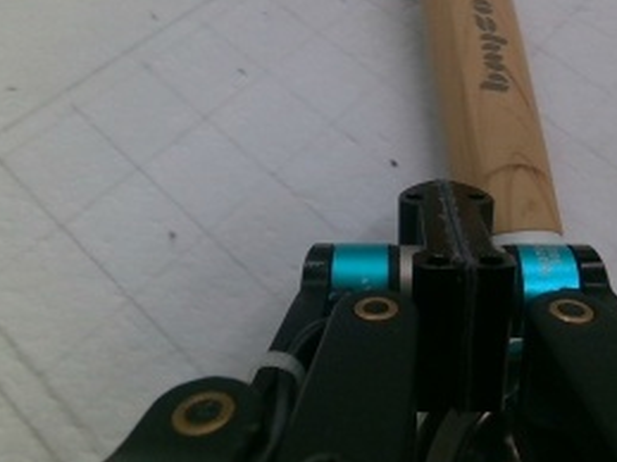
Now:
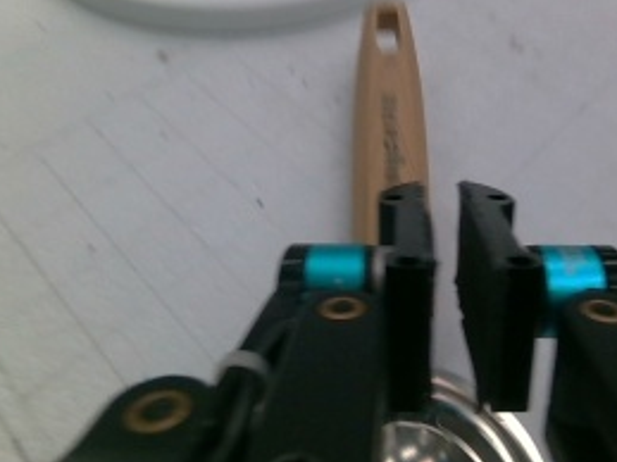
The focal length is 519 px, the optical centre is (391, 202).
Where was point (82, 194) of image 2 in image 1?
[141, 156]
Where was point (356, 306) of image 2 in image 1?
on the gripper
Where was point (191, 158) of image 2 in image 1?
[285, 102]
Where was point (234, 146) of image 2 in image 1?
[340, 85]
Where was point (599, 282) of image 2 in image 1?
on the gripper
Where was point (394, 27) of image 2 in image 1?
moved
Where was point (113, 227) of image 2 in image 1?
[195, 203]
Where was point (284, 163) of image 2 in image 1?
[412, 107]
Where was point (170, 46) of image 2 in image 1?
out of view
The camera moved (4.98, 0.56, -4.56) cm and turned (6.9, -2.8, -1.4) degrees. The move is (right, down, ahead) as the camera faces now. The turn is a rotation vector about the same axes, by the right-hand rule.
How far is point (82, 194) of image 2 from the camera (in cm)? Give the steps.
In image 1: (141, 156)
Lens distortion: small
Without the rotation = (141, 156) rotated by (-6.9, 2.8, 1.4) degrees = (173, 213)
Parallax in x = 173 − 82 = 91 px
Pixels from centre = 173 − 391 = -218 px
Depth = (focal length × move right − pixels from centre × move ahead) ÷ parallax = (519 × 4.98 − (-218) × (-4.56)) ÷ 91 = (2584.62 − 994.08) ÷ 91 = 1590.54 ÷ 91 = 17.5 cm
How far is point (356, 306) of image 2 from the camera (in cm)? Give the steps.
In image 1: it moves with the camera, so can't triangulate
Depth ≈ 6.7 cm
